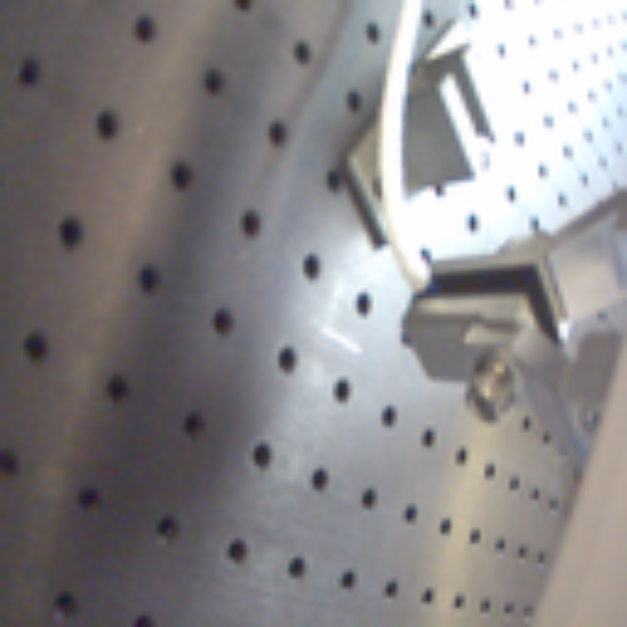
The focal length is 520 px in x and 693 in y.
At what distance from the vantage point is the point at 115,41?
0.421ft

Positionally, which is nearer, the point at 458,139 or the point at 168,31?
the point at 168,31

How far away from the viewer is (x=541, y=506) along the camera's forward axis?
0.267m

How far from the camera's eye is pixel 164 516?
14.2cm

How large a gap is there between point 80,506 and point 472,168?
0.151 m

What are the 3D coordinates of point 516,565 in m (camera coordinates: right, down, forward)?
(0.108, 0.102, 0.254)

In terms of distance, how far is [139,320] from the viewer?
13.6 cm

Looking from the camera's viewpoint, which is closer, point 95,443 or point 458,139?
point 95,443

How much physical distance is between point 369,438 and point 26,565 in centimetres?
12.1

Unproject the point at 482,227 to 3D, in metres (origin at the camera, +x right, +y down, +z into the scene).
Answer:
(0.074, -0.031, 0.224)

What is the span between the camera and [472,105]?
0.182m

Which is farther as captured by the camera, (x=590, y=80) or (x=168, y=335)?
(x=590, y=80)

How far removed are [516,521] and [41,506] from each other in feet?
0.742

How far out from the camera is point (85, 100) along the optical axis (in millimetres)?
125

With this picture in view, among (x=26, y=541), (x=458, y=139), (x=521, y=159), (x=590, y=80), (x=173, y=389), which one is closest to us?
(x=26, y=541)

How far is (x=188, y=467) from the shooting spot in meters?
0.146

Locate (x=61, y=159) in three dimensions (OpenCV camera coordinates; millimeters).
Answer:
(-68, -31, 122)

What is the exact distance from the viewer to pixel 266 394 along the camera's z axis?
0.161m

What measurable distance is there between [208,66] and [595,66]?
0.282 metres

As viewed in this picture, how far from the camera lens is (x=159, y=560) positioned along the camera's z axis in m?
0.140

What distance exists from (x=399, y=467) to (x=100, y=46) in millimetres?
153

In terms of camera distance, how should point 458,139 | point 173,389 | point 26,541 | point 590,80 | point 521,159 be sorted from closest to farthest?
point 26,541, point 173,389, point 458,139, point 521,159, point 590,80

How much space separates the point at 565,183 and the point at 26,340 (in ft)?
0.902
